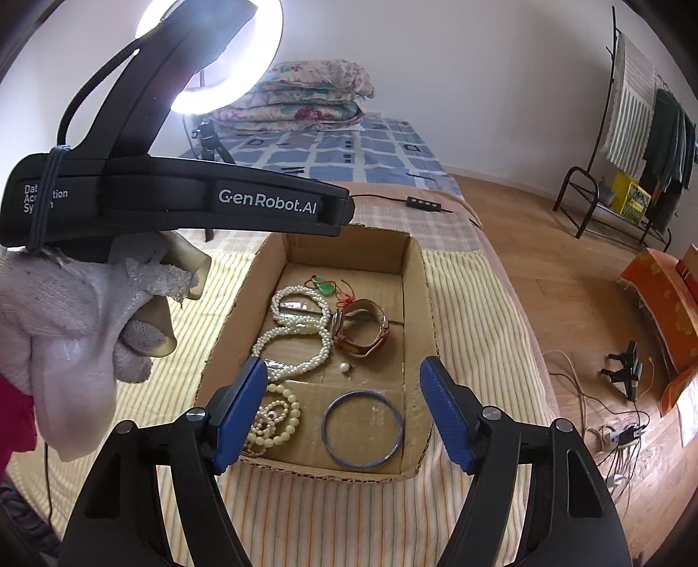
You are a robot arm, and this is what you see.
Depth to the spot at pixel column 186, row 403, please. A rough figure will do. about 215mm
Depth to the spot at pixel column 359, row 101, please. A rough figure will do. about 885mm
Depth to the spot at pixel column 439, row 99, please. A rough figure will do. about 1185mm
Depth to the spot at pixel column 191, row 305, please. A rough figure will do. about 302mm
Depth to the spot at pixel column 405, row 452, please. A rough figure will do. about 185mm
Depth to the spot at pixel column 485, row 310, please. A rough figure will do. about 305mm
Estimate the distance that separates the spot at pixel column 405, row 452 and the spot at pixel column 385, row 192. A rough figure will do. about 476mm
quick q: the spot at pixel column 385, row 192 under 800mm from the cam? yes
